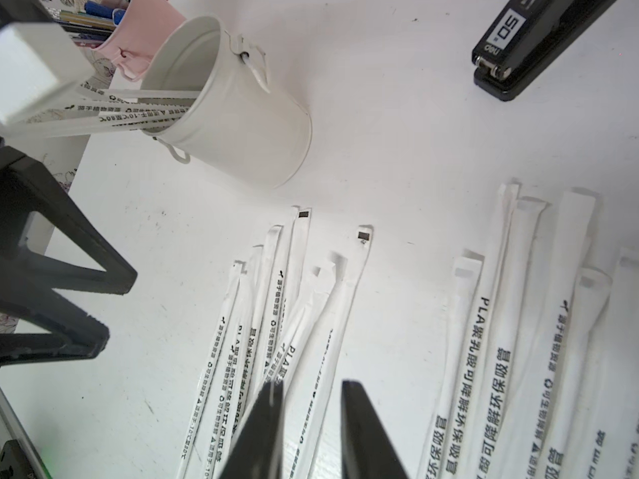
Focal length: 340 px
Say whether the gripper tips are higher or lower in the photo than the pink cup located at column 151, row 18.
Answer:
lower
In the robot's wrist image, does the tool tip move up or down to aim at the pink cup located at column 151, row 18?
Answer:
up
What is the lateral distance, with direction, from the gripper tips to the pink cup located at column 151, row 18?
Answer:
16.7 centimetres left
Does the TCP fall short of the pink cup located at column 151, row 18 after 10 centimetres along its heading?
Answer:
yes
